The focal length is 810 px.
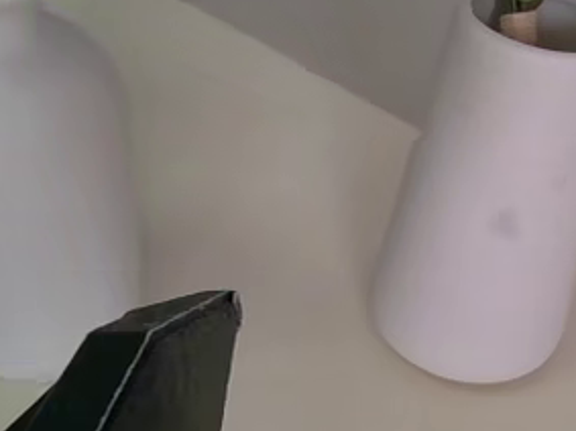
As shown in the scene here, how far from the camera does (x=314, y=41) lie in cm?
52.5

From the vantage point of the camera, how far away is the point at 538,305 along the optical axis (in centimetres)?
28.9

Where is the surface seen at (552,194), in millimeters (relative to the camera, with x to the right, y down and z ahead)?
(88, -7, 259)

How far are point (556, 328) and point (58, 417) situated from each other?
0.270m

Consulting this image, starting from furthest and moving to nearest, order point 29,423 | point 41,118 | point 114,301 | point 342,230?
point 342,230 → point 114,301 → point 41,118 → point 29,423

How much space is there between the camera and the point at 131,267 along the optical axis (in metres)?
0.307

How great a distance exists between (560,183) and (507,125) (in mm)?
29

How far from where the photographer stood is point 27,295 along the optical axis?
284 mm

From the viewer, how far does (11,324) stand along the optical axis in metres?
0.292

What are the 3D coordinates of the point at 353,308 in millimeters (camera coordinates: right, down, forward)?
(28, 39, 345)

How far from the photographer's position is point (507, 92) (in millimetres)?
242

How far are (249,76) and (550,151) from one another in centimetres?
26.6

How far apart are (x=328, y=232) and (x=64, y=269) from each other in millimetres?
136

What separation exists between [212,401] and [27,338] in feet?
0.714

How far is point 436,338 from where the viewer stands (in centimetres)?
30.0

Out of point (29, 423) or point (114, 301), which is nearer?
point (29, 423)

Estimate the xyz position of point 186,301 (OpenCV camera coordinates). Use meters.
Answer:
(-0.012, 0.010, 0.098)

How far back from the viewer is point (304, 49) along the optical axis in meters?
0.516

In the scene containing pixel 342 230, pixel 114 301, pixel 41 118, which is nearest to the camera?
pixel 41 118

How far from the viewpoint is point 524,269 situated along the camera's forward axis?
0.276m

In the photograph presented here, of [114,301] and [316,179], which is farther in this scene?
[316,179]

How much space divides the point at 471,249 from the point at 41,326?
15.1 cm

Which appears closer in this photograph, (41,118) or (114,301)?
(41,118)
